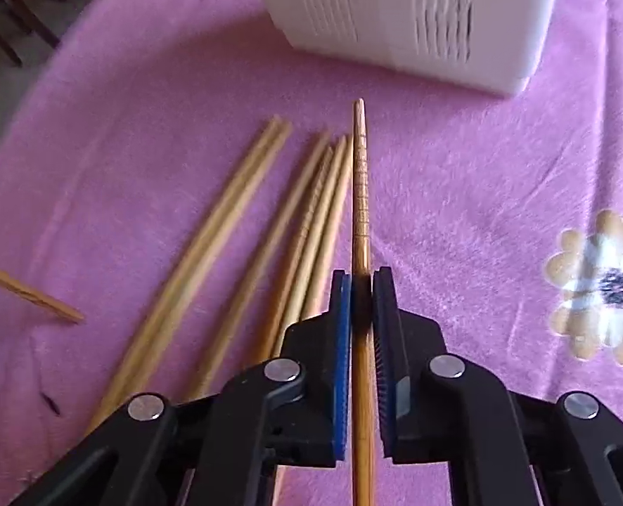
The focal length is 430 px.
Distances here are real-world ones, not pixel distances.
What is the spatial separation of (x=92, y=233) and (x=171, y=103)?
0.287 feet

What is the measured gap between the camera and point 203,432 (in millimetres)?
77

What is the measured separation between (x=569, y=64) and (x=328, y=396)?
0.643 feet

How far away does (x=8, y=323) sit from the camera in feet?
0.738

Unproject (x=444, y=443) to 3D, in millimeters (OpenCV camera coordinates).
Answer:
(23, 36, 72)

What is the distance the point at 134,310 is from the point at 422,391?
0.530ft

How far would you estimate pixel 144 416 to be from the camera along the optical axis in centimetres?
7.3

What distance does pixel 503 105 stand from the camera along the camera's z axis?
0.178m

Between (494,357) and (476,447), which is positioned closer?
(476,447)

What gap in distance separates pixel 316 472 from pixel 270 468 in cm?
10.4

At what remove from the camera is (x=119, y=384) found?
19.1 centimetres

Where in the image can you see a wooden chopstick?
(360, 203)

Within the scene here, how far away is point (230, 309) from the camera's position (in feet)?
0.612

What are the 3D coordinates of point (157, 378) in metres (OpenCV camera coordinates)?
(-0.072, 0.060, 0.189)

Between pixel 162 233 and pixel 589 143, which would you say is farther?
pixel 162 233

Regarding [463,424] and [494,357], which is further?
[494,357]

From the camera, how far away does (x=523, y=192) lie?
166 millimetres

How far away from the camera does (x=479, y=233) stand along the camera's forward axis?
0.167m
